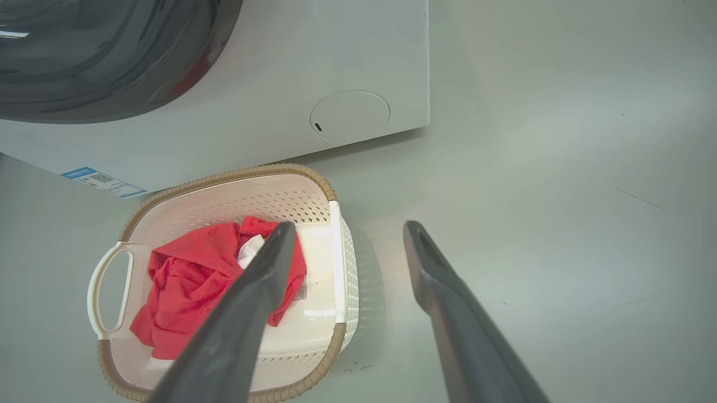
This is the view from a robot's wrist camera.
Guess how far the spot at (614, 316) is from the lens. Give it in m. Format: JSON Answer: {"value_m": 0.304}
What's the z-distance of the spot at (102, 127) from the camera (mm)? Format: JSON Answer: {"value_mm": 350}
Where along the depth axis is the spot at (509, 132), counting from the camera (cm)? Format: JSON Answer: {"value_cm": 40.8}
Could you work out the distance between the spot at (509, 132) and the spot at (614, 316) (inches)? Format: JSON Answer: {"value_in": 10.7}
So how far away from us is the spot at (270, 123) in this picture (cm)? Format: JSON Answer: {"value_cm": 37.7}
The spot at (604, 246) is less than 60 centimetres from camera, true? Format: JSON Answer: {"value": true}
